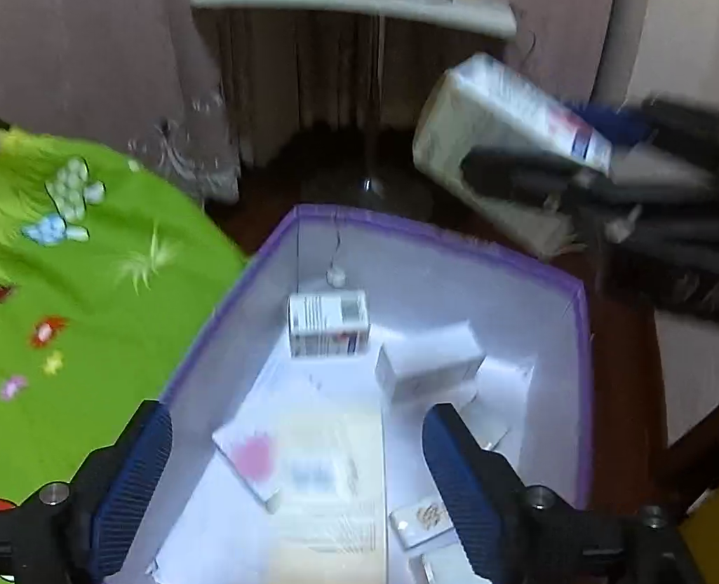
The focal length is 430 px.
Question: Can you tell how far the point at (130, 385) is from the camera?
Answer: 0.234 metres.

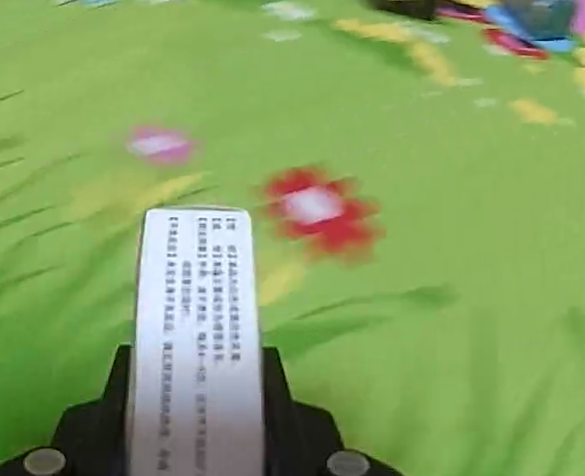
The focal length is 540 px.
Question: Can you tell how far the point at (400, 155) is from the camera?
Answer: 0.186 metres.

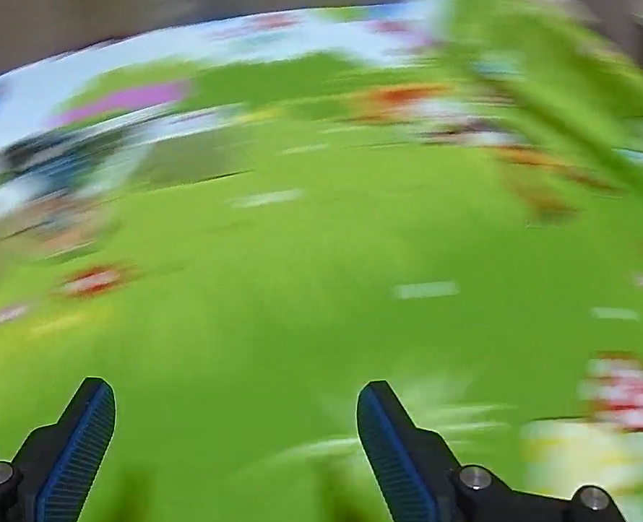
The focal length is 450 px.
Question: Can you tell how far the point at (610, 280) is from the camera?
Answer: 0.241 metres.

